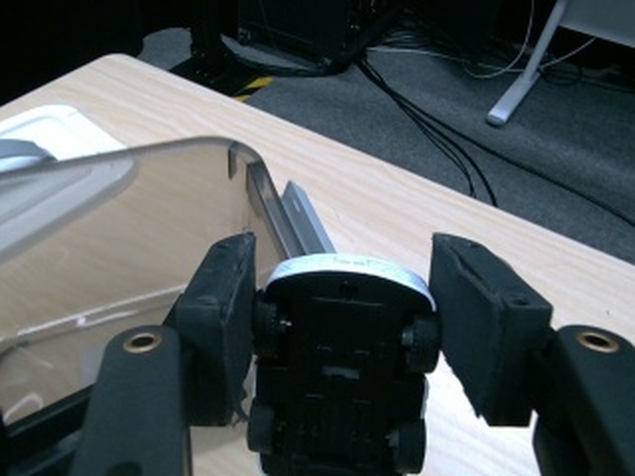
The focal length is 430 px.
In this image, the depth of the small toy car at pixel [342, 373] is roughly 9 centimetres.
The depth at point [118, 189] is 26 centimetres.
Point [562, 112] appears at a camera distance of 172 centimetres.
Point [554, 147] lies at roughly 156 centimetres from the camera.
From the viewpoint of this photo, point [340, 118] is 160 centimetres away.
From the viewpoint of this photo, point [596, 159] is 154 centimetres away.
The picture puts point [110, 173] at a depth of 25 centimetres.
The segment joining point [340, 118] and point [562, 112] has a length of 90 centimetres.
